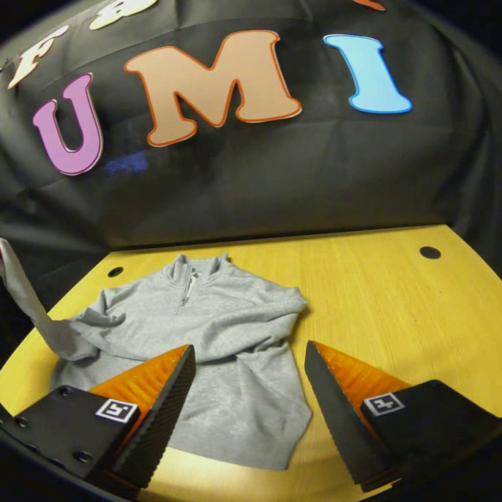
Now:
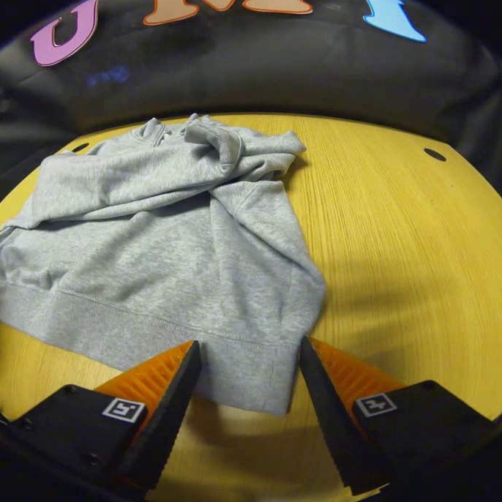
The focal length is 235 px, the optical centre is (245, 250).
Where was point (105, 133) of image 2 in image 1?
[137, 256]
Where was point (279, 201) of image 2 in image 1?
[285, 360]
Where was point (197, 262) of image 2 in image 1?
[232, 403]
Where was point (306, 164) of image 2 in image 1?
[309, 312]
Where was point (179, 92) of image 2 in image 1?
[198, 223]
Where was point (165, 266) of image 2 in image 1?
[211, 405]
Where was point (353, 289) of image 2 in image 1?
hidden
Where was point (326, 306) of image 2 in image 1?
[310, 423]
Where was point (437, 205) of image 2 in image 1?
[420, 323]
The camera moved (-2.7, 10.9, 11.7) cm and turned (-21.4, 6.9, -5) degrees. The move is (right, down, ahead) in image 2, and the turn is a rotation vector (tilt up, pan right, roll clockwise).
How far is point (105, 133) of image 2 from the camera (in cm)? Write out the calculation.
In image 1: (137, 256)
Lens distortion: too large to triangulate
Depth ≈ 50.0 cm
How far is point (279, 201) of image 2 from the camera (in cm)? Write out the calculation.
In image 1: (285, 360)
Lens distortion: too large to triangulate
Depth ≈ 22.3 cm
